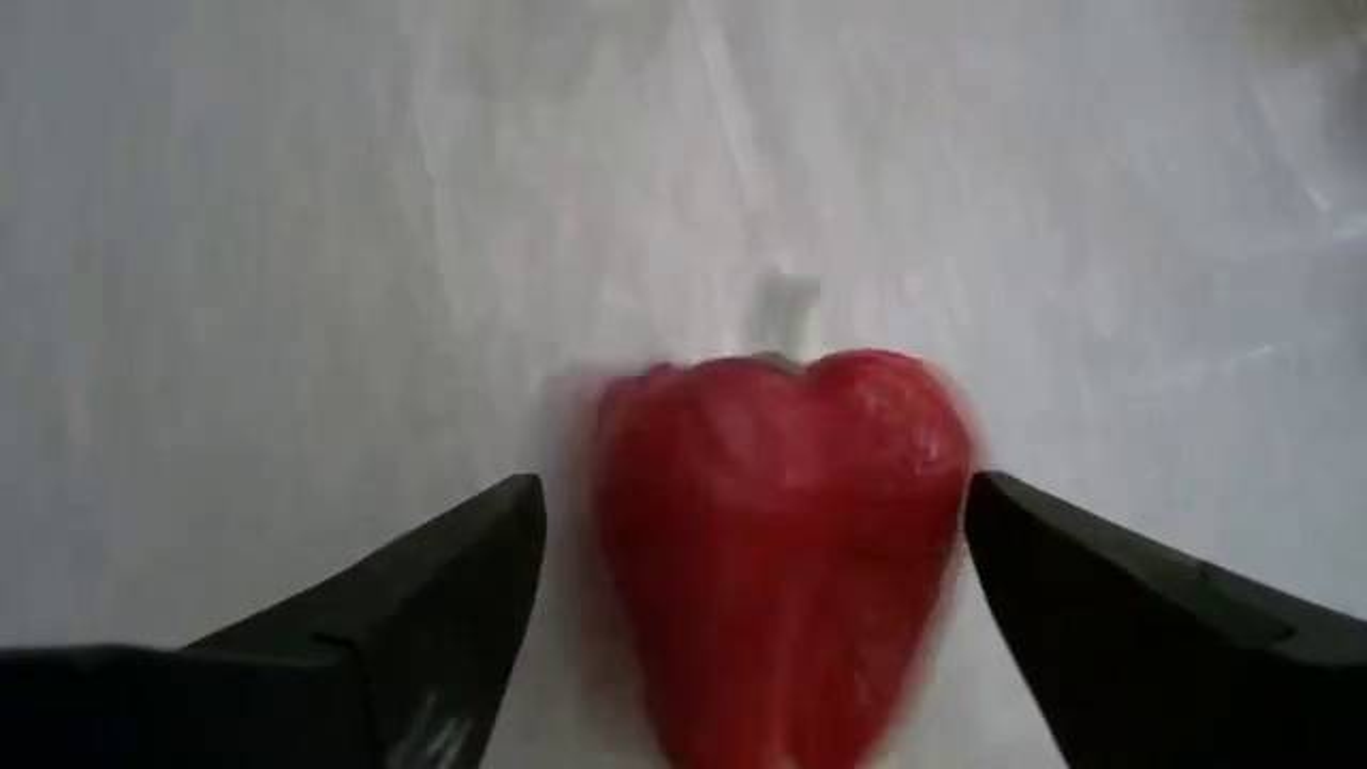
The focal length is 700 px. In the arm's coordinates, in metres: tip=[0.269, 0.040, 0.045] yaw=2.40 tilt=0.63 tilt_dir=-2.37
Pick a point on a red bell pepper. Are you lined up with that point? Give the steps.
Red bell pepper: at (780, 543)
Where the gripper would land, going straight down: (753, 508)
Error right in the image ≈ 0.004 m
Error up in the image ≈ -0.006 m
Image right, in the arm's axes = (cos(yaw), sin(yaw)) = (cos(2.40), sin(2.40)) = (-0.737, 0.675)
Image up, in the arm's axes = (-sin(yaw), cos(yaw)) = (-0.675, -0.737)
Move = error right × image right + error up × image up = 0.004 × (-0.737, 0.675) + (-0.006) × (-0.675, -0.737) = (0.001, 0.007) m
Target = tip + move = (0.269, 0.040) + (0.001, 0.007) = (0.270, 0.047) m
Length of the move = √(0.001² + 0.007²) = 0.007 m
Lined up (within 0.02 m)? 0.007 < 0.02, so yes
